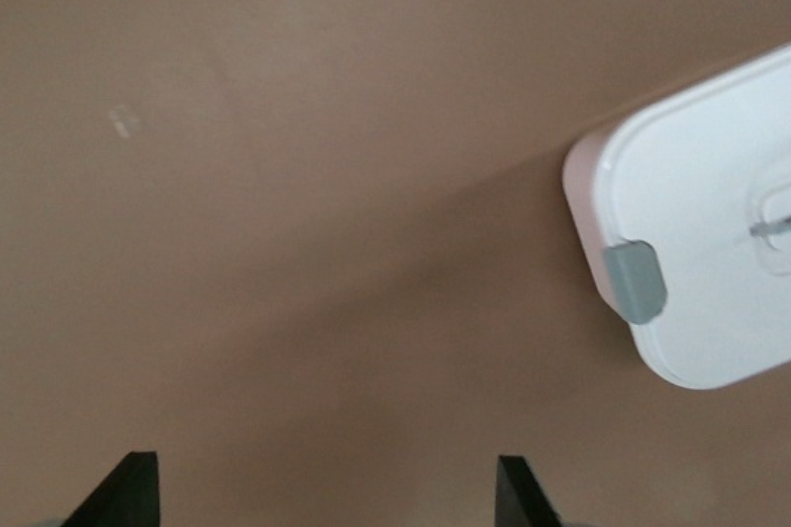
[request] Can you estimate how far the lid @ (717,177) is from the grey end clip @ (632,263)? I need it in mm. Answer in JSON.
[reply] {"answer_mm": 90}
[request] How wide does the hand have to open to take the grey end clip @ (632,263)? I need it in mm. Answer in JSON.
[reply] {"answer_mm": 37}
